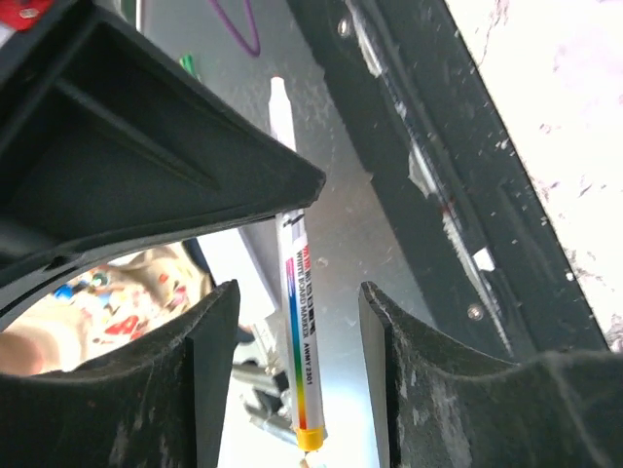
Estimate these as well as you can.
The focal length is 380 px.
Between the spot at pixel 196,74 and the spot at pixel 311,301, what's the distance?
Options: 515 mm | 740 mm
515 mm
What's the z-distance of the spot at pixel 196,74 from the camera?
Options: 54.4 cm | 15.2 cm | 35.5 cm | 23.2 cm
54.4 cm
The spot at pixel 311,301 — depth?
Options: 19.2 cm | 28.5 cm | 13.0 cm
13.0 cm
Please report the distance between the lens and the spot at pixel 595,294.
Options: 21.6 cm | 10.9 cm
21.6 cm
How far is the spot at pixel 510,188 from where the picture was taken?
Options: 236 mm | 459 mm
236 mm
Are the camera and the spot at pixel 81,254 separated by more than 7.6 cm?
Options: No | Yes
Yes
